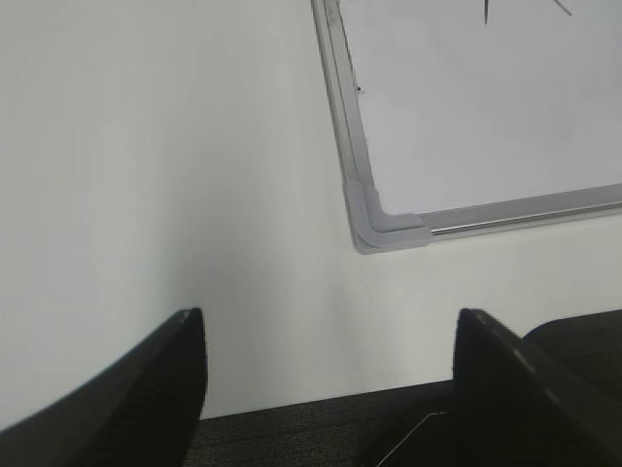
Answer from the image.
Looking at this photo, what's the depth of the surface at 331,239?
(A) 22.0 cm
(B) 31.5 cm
B
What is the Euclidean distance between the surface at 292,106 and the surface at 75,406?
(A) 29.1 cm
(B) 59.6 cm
A
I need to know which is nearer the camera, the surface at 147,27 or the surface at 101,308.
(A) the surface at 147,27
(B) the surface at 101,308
B
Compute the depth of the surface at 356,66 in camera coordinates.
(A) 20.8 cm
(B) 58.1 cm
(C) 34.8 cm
C
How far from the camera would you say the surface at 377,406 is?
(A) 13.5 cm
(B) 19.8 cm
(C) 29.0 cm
C
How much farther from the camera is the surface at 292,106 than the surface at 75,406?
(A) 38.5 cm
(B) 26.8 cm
B
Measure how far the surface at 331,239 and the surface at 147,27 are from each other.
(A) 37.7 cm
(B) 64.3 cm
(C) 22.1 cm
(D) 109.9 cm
C
